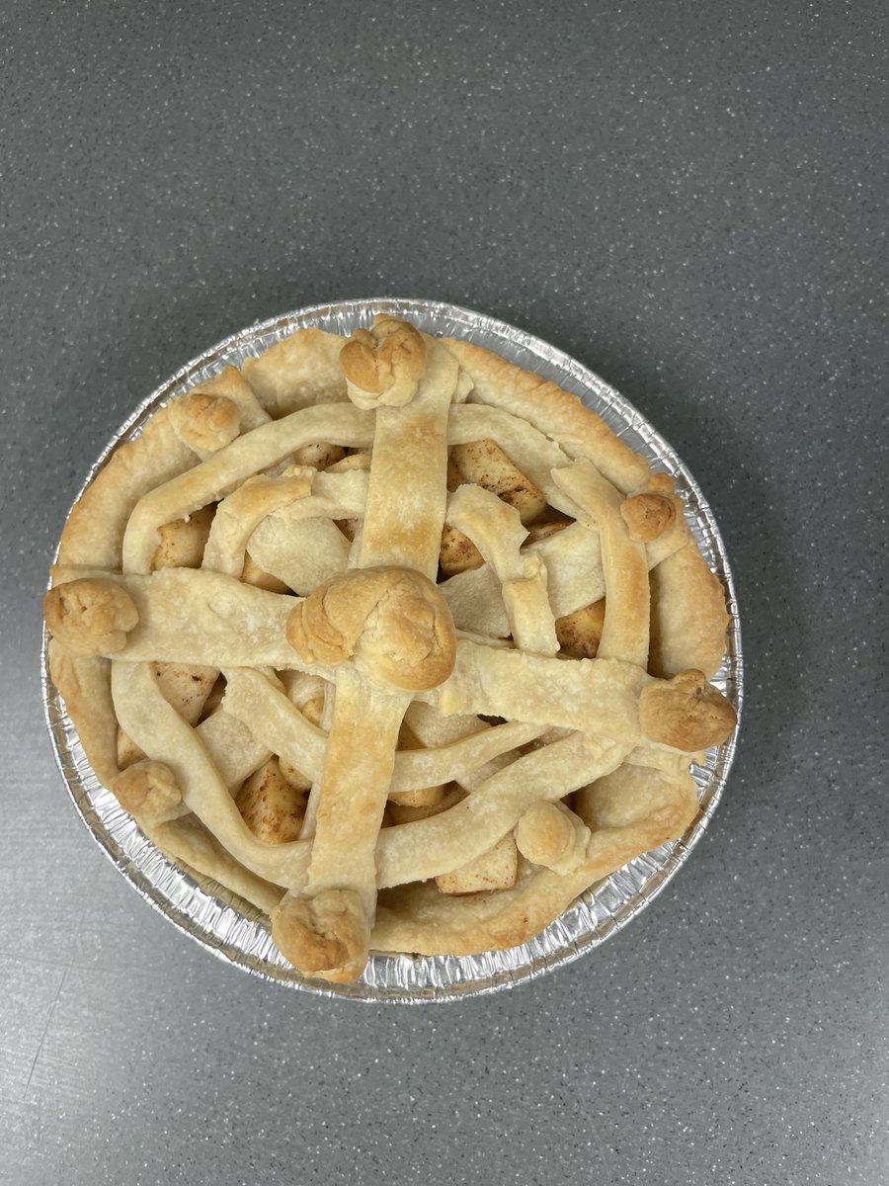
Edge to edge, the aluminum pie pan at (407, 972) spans 23 cm.
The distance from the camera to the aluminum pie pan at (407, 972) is 43 cm.
